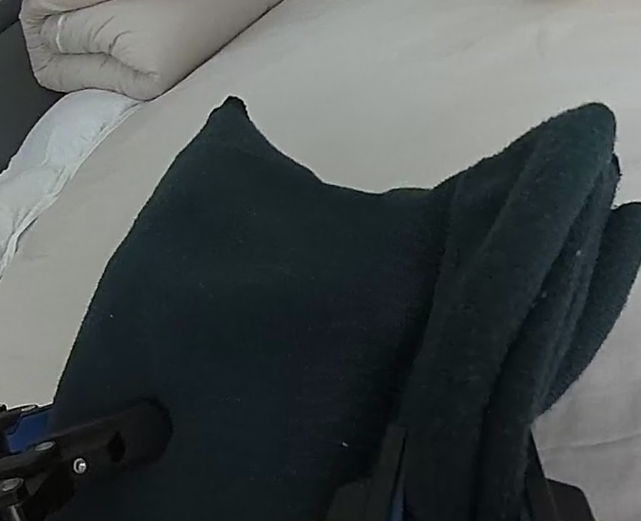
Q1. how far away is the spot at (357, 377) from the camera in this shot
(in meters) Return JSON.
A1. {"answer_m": 0.156}

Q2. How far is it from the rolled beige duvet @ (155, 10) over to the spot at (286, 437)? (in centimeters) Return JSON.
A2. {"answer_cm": 116.1}

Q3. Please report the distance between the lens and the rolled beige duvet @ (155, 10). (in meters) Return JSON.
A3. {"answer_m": 1.062}

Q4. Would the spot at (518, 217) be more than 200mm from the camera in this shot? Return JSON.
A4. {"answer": false}

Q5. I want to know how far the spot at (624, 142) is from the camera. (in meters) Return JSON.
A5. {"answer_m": 0.316}

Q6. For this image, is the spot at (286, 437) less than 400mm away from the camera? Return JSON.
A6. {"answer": true}

